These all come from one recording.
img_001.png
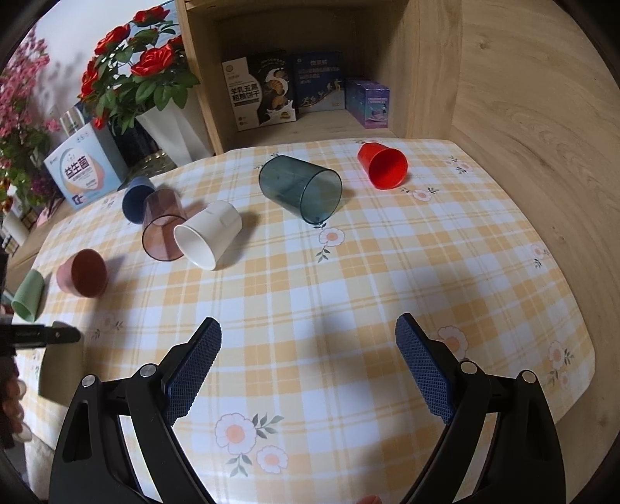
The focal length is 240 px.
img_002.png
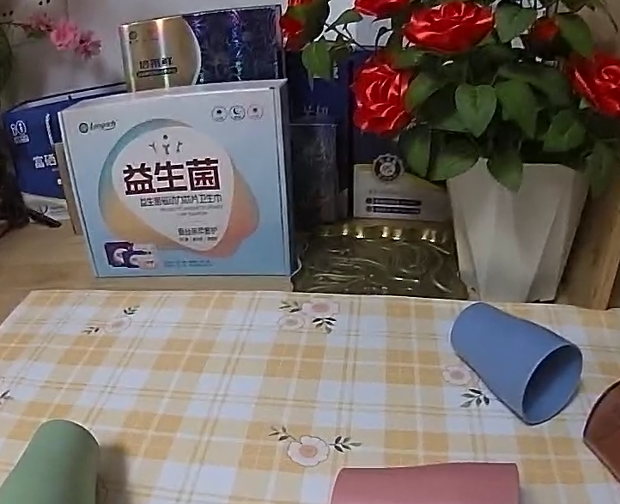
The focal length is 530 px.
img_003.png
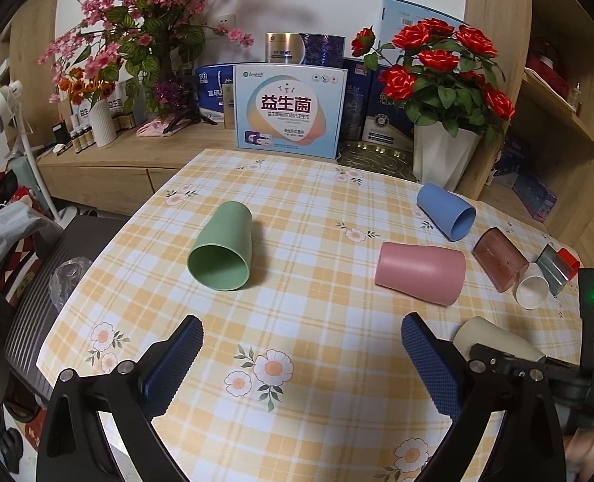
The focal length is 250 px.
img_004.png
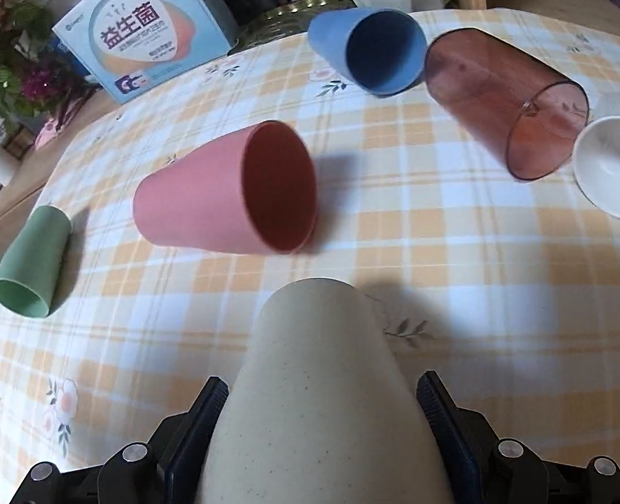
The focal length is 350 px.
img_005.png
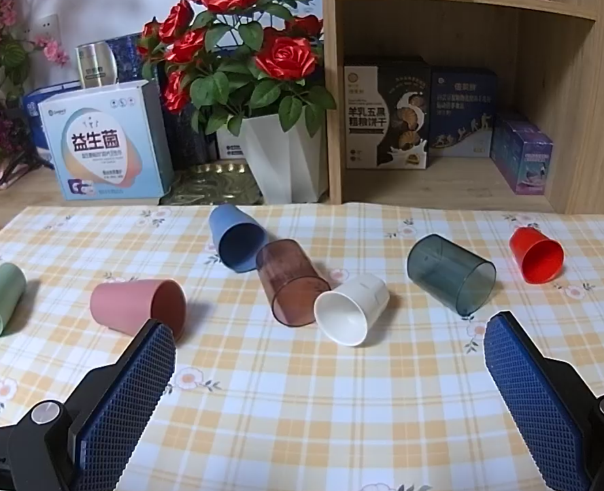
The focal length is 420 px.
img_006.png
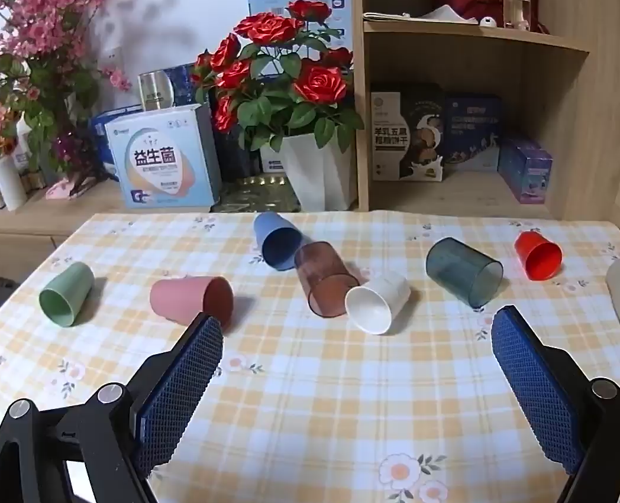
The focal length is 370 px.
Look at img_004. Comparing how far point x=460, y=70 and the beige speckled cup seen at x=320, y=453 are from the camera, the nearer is the beige speckled cup seen at x=320, y=453.
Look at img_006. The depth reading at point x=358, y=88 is 22 in.
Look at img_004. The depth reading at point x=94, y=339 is 9 in.
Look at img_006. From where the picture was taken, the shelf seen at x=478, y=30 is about 18 in away.
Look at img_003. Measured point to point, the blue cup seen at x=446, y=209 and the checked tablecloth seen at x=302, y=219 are 10 in apart.
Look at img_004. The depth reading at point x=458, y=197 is 7 in.
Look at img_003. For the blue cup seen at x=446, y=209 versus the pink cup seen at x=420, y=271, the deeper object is the blue cup.
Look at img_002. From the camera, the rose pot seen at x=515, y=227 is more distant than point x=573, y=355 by 5 in.
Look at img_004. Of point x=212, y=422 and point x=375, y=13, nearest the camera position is point x=212, y=422.
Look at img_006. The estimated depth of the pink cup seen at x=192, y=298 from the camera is 17 in.
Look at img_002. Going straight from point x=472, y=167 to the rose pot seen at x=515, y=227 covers 3 in.
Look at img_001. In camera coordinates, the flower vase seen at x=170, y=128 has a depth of 15 in.
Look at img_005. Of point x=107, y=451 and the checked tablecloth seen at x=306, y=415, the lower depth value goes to point x=107, y=451.
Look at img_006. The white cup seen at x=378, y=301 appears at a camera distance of 17 in.
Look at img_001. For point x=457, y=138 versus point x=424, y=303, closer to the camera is point x=424, y=303.
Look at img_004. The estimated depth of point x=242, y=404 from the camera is 3 in.
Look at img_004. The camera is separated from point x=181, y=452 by 3 in.
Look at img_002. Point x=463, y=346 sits 17 in from the camera.
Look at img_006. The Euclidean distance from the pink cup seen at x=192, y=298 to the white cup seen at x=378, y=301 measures 9 in.
